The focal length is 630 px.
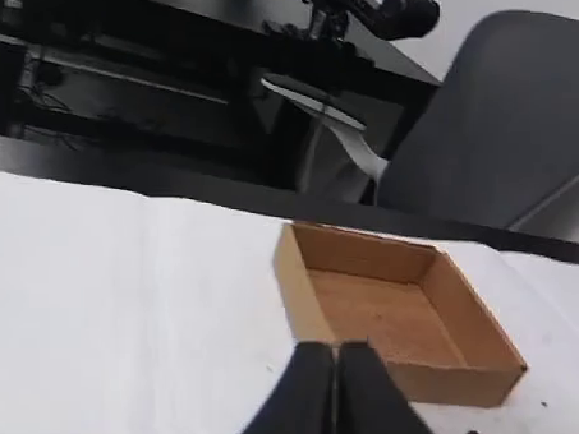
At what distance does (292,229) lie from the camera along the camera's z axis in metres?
0.488

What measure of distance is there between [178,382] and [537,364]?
30.9cm

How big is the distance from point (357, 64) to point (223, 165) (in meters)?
1.050

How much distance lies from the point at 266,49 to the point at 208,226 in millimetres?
901

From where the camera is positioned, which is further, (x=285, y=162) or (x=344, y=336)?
(x=285, y=162)

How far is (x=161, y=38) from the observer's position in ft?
4.296

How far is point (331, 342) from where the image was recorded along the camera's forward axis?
37.5 cm

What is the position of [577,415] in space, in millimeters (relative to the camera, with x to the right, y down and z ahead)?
(218, 151, 469)

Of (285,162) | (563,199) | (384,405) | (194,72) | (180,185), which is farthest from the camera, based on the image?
(194,72)

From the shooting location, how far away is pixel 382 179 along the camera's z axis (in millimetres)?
1382

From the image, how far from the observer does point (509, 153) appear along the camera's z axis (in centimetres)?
108.3

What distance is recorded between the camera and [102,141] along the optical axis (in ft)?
7.306

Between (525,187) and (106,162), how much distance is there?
0.706 m

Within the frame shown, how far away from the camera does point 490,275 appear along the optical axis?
0.642 m

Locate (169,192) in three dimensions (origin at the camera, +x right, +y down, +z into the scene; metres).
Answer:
(-0.108, -0.022, 0.575)

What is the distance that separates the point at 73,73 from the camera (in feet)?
8.850

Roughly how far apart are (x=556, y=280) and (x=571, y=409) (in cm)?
24.0

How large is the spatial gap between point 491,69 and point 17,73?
4.124ft

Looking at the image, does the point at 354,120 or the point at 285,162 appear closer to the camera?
the point at 354,120

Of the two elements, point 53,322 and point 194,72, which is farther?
point 194,72

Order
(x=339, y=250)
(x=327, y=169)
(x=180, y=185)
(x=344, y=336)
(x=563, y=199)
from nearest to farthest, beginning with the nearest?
(x=344, y=336), (x=339, y=250), (x=180, y=185), (x=563, y=199), (x=327, y=169)

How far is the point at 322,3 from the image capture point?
1382 millimetres

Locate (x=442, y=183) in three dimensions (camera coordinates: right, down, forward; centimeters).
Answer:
(29.6, -6.6, 120.3)
